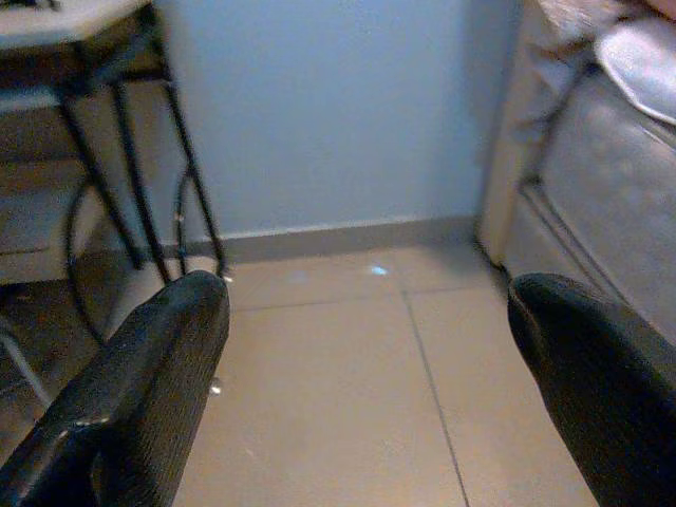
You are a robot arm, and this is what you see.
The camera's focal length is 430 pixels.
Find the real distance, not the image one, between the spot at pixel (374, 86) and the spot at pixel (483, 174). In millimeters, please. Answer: 355 millimeters
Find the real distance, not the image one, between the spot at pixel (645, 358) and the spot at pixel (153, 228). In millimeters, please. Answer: 722 millimeters
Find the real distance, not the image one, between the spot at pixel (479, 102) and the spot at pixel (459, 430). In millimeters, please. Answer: 680 millimeters
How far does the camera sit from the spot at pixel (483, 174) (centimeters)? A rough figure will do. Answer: 105 centimeters
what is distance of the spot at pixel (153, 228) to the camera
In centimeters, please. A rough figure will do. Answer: 69 centimeters
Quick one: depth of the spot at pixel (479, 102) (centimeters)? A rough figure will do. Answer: 93 centimeters
